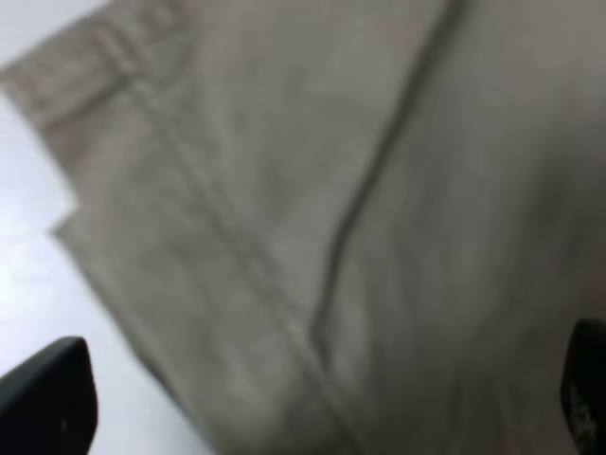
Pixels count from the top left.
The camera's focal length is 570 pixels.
Input: For this image, determine the depth of the spot at pixel (x=128, y=287). Give it in metres. Format: JSON
Output: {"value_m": 0.162}
Input: For this image, determine the depth of the spot at pixel (x=445, y=117). Give it in metres. Format: JSON
Output: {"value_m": 0.167}
Input: For this image, determine the depth of the spot at pixel (x=207, y=99). Give it in metres. Format: JSON
Output: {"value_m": 0.169}
Input: For this image, determine the depth of the spot at pixel (x=135, y=191). Give it in metres. Format: JSON
Output: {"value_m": 0.165}
